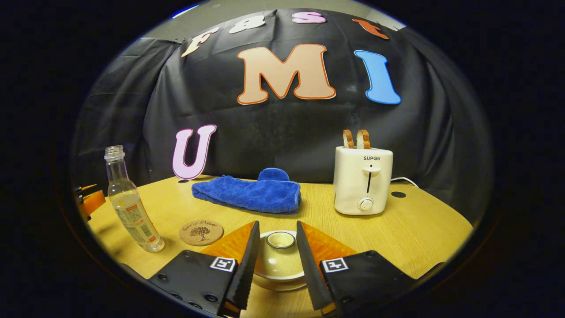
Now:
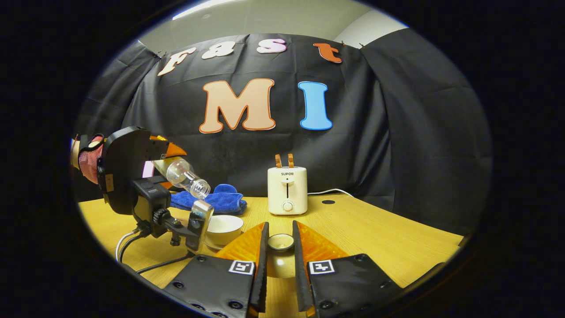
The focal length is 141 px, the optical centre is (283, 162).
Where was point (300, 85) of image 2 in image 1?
[356, 53]
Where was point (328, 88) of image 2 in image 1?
[387, 60]
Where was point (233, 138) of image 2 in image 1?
[282, 109]
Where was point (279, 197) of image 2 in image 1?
[356, 191]
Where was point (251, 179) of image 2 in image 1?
[305, 160]
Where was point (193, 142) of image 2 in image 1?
[231, 117]
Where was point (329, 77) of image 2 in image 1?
[384, 50]
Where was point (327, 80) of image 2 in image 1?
[383, 52]
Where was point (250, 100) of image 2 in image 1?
[300, 65]
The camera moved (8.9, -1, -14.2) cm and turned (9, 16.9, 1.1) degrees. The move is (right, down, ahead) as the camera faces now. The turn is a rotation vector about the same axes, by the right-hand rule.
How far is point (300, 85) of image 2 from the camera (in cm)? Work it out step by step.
In image 1: (356, 53)
Lens distortion: too large to triangulate
Depth ≈ 68.4 cm
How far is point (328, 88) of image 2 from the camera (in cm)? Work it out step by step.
In image 1: (387, 60)
Lens distortion: too large to triangulate
Depth ≈ 70.5 cm
